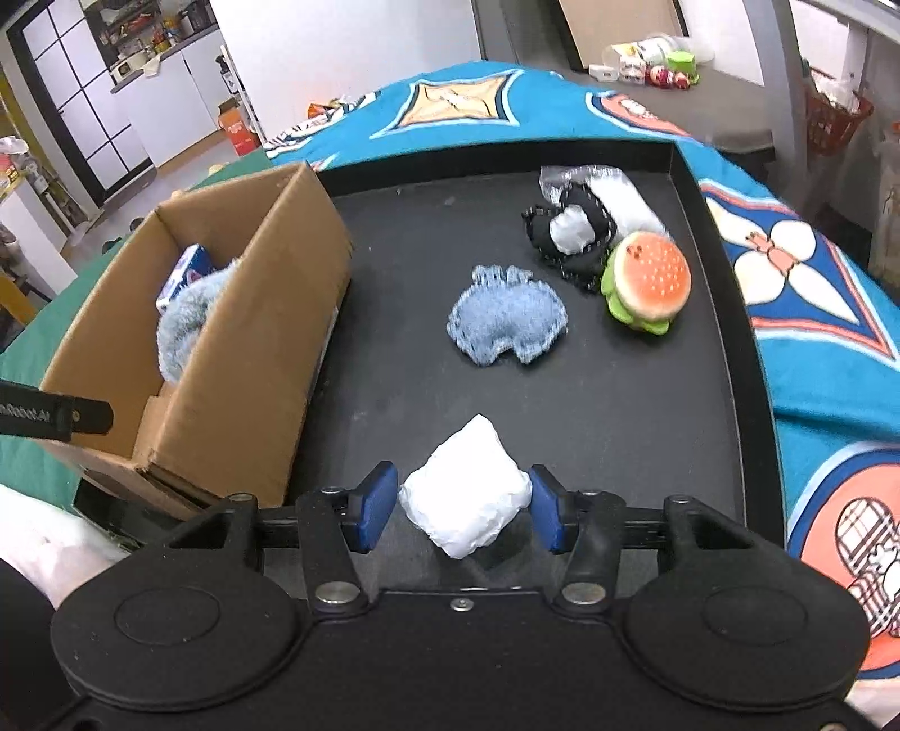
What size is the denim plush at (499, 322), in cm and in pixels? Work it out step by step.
True size ≈ 5.6 cm
Opposite edges: (470, 357), (535, 281)
Size in the image = √((535 − 470)² + (357 − 281)²) = 100 px
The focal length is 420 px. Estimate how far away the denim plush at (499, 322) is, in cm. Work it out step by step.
Distance from the camera = focal length × true size ÷ size in the image = 420 × 5.6 ÷ 100 = 23.5 cm
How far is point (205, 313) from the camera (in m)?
0.194
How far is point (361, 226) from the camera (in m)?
0.315
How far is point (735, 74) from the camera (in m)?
0.527
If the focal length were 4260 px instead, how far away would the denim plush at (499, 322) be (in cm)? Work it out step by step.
Distance from the camera = focal length × true size ÷ size in the image = 4260 × 5.6 ÷ 100 = 238.6 cm
